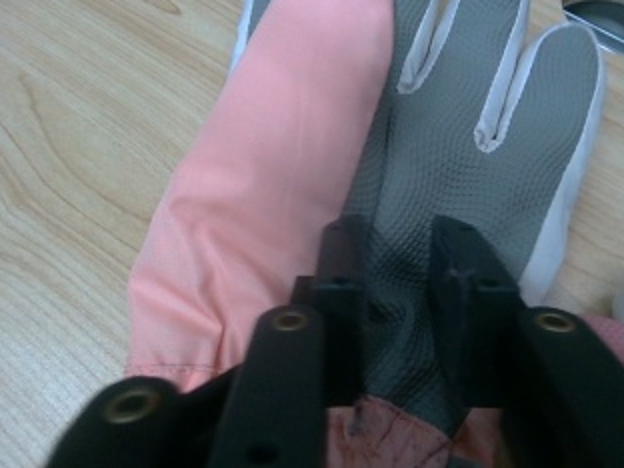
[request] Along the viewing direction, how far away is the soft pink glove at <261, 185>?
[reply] Approx. 104mm.
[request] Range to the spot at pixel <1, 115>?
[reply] Approx. 165mm.
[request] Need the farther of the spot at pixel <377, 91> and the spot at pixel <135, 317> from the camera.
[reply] The spot at pixel <377, 91>.
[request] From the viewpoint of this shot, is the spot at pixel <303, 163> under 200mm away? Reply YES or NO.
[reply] YES.
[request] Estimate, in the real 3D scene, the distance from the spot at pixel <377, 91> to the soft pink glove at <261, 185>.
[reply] Approx. 46mm.
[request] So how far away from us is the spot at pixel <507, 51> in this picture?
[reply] Approx. 126mm.
